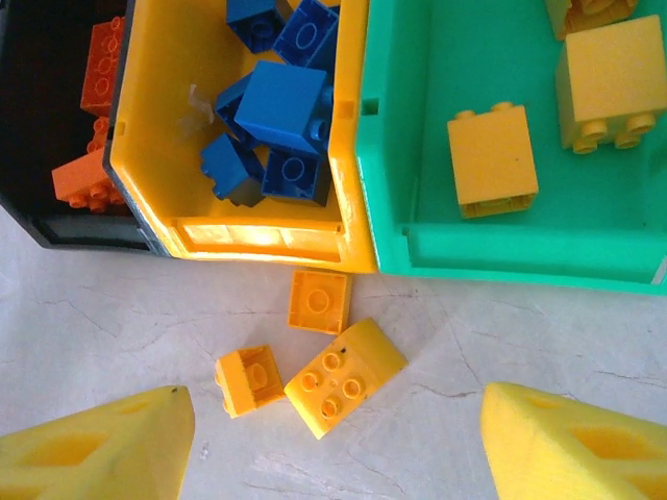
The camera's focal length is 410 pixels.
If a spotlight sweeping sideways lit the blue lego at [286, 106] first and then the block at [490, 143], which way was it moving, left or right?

Right

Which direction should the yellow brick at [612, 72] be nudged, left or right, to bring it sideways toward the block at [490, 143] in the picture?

Left

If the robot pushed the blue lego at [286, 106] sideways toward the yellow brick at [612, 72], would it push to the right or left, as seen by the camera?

Right

